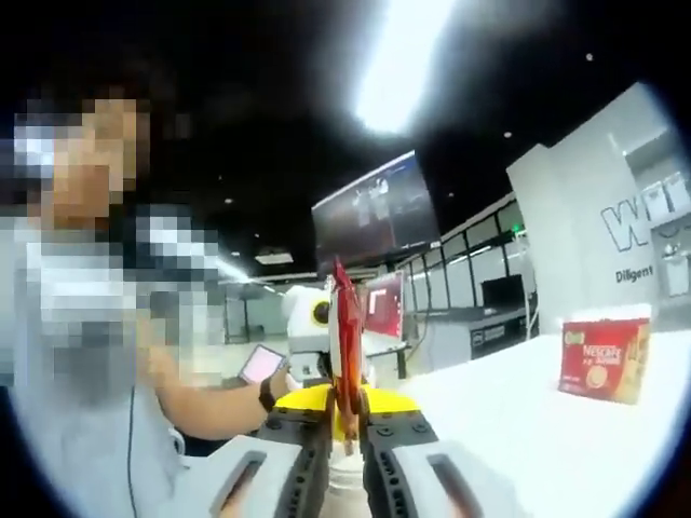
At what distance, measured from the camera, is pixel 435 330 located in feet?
8.147

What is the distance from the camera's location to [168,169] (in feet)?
5.845

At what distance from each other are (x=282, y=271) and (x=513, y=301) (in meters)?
4.384

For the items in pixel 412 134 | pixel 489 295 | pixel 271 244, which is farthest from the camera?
pixel 271 244

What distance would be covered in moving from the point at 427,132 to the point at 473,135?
1.714 ft

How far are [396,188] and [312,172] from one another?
6.495 feet

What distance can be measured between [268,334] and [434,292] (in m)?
3.727

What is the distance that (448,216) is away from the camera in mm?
3662

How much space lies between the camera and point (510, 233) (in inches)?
118.62

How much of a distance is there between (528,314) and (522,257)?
0.628 metres

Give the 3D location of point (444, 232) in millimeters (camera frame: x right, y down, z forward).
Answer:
(2020, -955, 4370)

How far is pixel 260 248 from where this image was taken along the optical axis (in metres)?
4.320

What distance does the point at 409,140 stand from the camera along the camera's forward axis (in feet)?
6.365

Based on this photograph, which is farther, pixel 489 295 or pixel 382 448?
pixel 489 295

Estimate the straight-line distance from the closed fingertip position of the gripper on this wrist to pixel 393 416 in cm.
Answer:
5.2

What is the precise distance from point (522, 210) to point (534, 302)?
110.2 cm

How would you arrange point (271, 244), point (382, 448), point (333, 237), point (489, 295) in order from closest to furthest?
1. point (382, 448)
2. point (333, 237)
3. point (489, 295)
4. point (271, 244)

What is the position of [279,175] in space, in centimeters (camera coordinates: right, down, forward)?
(-78.2, -119.8, 237.8)

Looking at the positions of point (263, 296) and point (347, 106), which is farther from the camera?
point (263, 296)

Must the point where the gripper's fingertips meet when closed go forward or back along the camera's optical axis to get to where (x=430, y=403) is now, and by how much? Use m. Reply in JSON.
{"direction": "forward", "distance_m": 0.360}

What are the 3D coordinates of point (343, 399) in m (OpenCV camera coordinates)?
(-0.001, 0.056, 0.096)

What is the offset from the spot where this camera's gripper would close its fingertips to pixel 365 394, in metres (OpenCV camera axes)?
(-0.003, -0.002, -0.032)

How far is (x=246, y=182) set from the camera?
2.400 meters

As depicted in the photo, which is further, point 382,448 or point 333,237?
point 333,237

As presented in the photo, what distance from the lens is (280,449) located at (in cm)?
5.4

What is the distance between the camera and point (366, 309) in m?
1.034

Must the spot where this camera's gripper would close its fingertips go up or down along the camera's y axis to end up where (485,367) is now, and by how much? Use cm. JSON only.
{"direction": "down", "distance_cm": 25.6}
